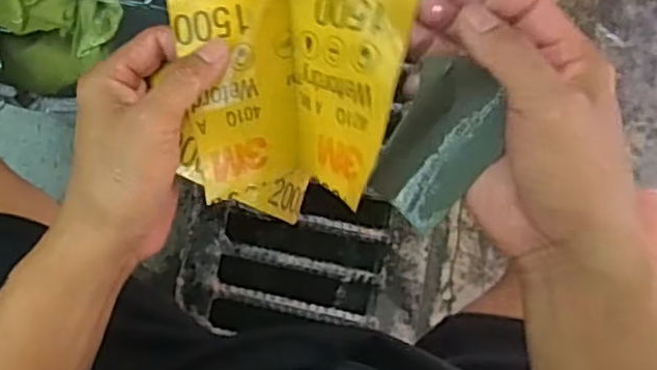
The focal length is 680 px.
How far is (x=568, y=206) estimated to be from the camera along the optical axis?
0.342 meters

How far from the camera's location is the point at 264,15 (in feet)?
1.233

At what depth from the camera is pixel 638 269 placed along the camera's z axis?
344 mm

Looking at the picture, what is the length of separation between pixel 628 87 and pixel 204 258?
54.1cm

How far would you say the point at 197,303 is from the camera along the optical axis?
2.636 ft

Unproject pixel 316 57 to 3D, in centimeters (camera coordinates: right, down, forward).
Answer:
(-0.9, -7.1, 38.0)

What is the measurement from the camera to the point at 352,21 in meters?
0.358

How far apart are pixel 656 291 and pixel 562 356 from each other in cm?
5.3

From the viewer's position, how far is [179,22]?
0.358 meters

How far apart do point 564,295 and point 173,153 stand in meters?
0.197

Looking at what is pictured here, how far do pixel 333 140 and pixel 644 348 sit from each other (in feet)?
0.545

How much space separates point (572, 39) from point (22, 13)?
517 millimetres

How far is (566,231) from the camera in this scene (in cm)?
34.7

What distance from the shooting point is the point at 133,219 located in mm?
340

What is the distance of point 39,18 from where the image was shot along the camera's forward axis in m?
0.642

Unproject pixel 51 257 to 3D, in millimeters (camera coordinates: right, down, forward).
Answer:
(-140, 37, 327)

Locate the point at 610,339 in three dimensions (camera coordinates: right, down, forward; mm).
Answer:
(120, 67, 354)

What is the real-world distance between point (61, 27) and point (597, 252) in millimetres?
530
